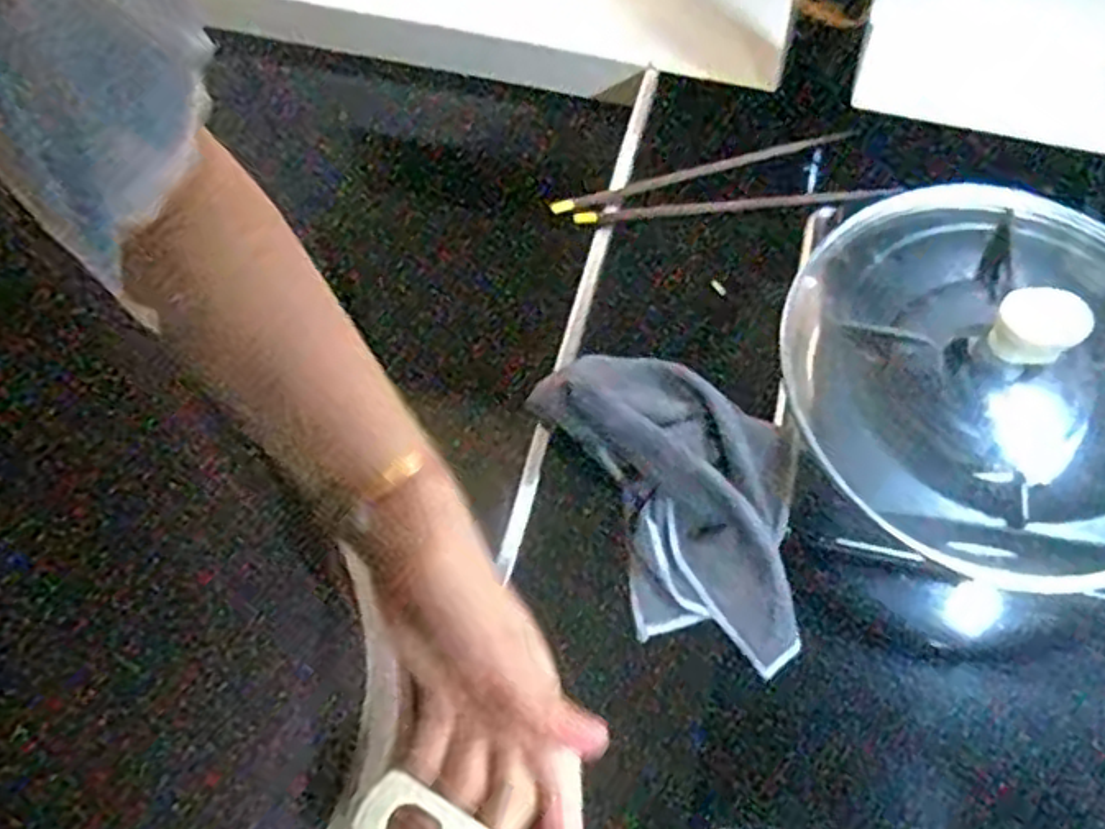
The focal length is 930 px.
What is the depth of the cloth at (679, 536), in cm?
56.2
